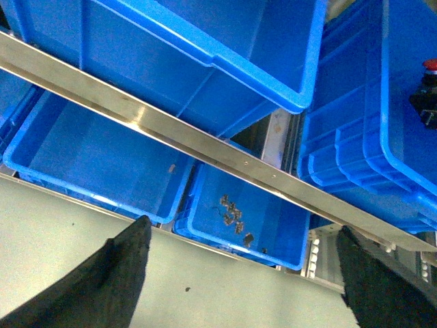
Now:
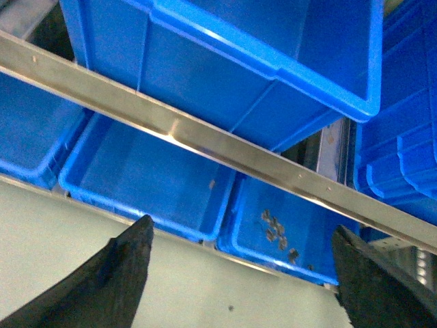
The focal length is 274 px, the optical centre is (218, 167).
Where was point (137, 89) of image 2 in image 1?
[80, 66]
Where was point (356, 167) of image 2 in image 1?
[301, 157]
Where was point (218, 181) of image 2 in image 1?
[178, 166]
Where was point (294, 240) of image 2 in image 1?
[250, 225]
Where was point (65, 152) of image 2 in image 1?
[12, 129]
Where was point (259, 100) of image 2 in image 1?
[201, 86]
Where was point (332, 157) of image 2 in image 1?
[278, 146]
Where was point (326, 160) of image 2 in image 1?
[272, 148]
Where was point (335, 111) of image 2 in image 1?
[269, 100]
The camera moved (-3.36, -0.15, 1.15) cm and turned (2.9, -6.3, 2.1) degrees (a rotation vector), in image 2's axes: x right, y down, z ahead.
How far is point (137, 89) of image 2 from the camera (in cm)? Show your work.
Match in image 1: (80, 66)
Lens distortion: small
With the camera's turn undone = (80, 66) rotated by (-2.9, 6.3, -2.1) degrees = (115, 90)
Shift in x = 115 − 137 = -22 px
Pixels from centre = 115 − 218 = -103 px
Depth = (focal length × move right − pixels from centre × move ahead) ÷ shift = (274 × (-3.36) − (-103) × 1.15) ÷ (-22) = (-920.64 − (-118.45)) ÷ (-22) = -802.19 ÷ (-22) = 36.5 cm
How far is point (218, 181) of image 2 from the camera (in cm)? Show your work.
Match in image 1: (178, 166)
Lens distortion: small
With the camera's turn undone = (178, 166) rotated by (-2.9, 6.3, -2.1) degrees = (209, 181)
Shift in x = 209 − 218 = -9 px, too small to triangulate
Estimated depth ≈ 90.2 cm
